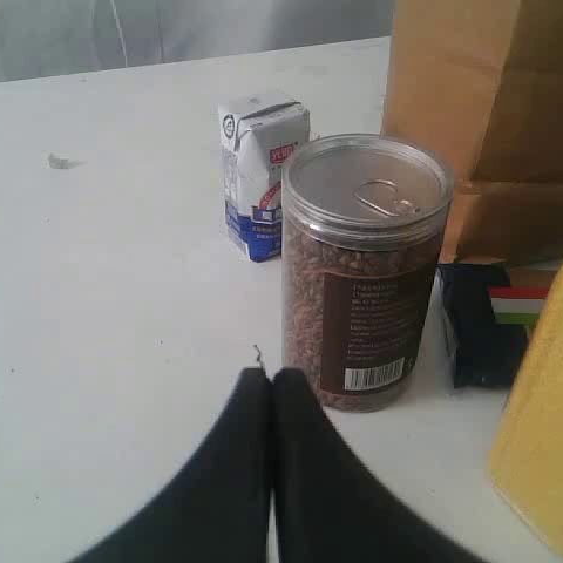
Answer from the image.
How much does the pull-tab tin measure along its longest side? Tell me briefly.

5.4 inches, roughly.

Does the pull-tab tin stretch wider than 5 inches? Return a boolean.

false

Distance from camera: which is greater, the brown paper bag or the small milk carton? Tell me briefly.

the small milk carton

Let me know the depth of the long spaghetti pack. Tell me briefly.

Roughly 12.2 inches from the viewpoint.

